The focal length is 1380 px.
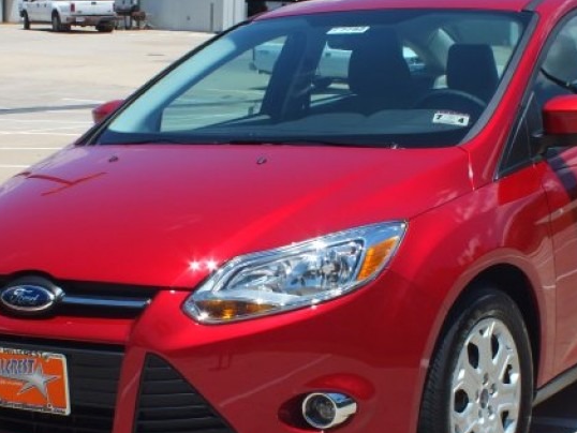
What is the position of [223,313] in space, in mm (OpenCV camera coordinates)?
(-184, 275, 3916)

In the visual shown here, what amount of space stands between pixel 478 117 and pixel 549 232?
1.53 ft

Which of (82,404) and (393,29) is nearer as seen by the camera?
(82,404)

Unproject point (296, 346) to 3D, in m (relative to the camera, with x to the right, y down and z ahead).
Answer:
(0.02, 0.37, 3.91)

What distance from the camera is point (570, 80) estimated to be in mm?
5304

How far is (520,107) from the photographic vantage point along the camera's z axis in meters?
4.88

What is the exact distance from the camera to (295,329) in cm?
390

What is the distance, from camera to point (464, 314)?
4271 mm

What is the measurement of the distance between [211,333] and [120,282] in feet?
1.04

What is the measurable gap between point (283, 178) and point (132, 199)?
19.2 inches

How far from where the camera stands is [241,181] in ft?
14.5

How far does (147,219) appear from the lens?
4.23 m

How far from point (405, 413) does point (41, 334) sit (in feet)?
3.59

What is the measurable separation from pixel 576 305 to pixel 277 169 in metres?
1.28

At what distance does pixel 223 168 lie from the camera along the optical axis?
4.59 meters

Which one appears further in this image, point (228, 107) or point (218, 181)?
point (228, 107)

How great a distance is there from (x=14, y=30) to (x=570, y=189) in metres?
52.2

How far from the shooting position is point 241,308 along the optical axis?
12.9ft

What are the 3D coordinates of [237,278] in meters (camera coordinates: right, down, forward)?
(-0.15, 0.18, 3.96)

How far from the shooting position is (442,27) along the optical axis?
5.32 metres

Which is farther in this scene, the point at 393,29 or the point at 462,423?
the point at 393,29
